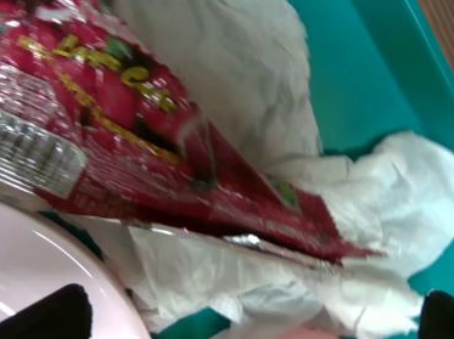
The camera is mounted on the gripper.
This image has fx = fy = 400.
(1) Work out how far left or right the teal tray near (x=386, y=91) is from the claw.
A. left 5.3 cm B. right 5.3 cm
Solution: B
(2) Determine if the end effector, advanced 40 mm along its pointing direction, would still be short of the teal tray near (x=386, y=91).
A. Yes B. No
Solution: A
